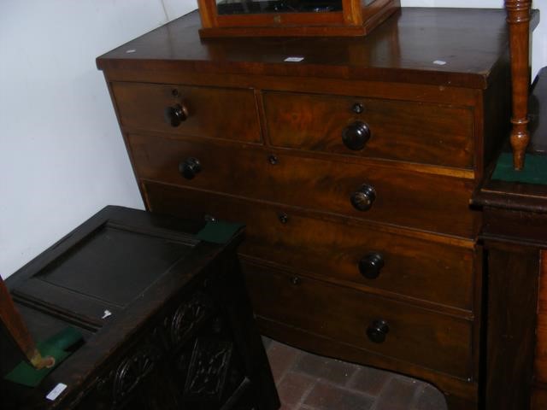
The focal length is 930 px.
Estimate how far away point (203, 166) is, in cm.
252.0
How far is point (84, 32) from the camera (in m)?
2.583
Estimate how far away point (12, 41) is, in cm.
239.7
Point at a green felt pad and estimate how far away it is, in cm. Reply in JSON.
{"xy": [219, 231], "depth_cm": 239.3}
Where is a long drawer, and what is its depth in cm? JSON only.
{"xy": [313, 183], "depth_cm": 233.0}
